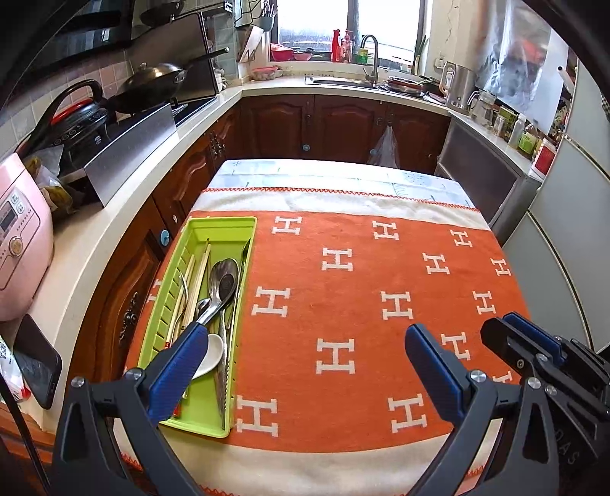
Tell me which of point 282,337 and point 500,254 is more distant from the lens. point 500,254
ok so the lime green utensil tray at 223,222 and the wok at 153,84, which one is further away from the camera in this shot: the wok
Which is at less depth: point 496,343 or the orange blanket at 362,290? point 496,343
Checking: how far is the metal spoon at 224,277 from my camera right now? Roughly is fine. 303 mm
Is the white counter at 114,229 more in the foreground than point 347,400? no
